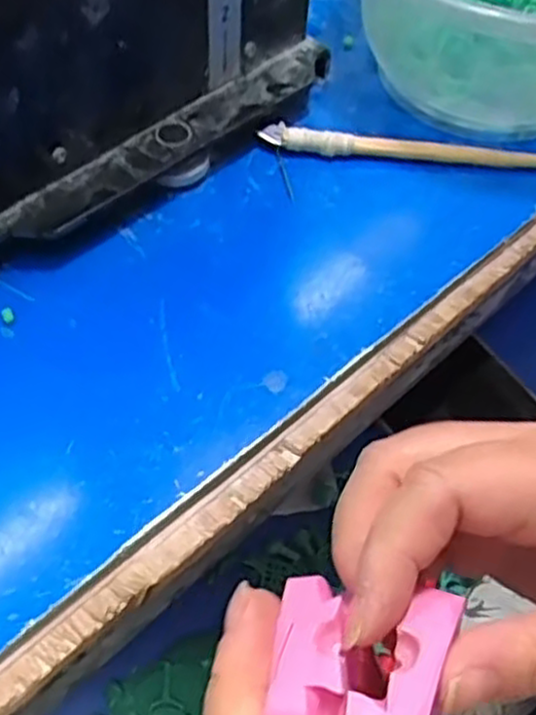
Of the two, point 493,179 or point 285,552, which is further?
point 285,552

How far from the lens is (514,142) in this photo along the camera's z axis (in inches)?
12.21

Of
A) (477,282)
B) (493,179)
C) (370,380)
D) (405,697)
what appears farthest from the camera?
(493,179)

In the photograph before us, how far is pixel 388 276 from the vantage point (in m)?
0.265

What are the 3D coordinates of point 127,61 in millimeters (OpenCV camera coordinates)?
(-45, -92, 256)

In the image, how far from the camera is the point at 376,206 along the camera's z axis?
11.35 inches

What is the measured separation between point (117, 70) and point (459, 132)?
13.3 centimetres

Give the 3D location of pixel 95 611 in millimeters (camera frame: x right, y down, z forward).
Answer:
(-47, 70, 197)

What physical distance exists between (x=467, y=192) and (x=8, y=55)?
165 millimetres

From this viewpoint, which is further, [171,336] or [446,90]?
[446,90]

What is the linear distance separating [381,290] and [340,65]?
119 mm

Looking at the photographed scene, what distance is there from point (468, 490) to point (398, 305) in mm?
101

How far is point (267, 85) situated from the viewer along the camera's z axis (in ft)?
0.977

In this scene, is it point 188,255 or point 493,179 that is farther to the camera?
point 493,179

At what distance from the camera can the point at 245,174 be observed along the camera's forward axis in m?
0.293

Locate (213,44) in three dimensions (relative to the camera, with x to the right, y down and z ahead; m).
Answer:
(-0.019, -0.107, 0.282)

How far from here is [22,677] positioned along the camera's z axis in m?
0.186

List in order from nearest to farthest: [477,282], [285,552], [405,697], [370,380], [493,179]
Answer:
[405,697]
[370,380]
[477,282]
[493,179]
[285,552]

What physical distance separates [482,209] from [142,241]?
123 mm

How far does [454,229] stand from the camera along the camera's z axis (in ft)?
0.921

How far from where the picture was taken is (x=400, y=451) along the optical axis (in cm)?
19.3

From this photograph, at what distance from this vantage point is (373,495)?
18.6cm
